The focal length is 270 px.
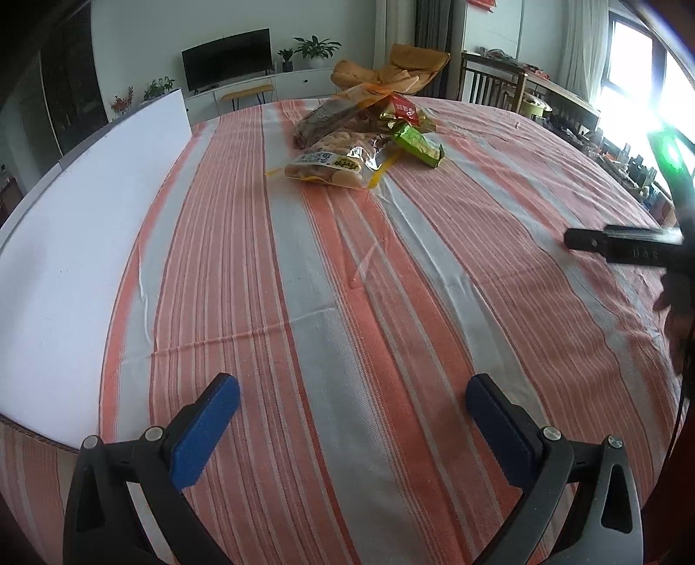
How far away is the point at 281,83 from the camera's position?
181.4 cm

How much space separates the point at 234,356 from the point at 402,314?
0.087m

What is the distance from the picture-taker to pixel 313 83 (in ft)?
6.207

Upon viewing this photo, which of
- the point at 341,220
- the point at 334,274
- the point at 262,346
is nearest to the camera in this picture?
the point at 262,346

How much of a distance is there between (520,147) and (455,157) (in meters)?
0.178

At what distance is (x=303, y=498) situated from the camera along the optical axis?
0.083m

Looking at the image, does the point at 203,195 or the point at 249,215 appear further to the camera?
the point at 203,195

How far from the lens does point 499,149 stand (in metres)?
0.287

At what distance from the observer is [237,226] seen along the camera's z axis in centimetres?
17.9

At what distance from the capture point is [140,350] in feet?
0.390

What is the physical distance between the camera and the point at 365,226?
175 millimetres

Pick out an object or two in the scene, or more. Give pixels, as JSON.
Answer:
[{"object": "white board", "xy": [78, 260]}]

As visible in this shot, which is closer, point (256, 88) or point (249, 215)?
point (249, 215)

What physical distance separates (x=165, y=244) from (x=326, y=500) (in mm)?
203

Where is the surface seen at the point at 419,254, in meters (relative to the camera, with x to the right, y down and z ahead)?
(0.042, -0.027, 0.159)

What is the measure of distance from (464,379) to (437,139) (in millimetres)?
298

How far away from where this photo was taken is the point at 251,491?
3.28 inches

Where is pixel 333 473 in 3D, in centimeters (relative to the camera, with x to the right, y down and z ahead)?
(-0.7, 7.0, 9.0)
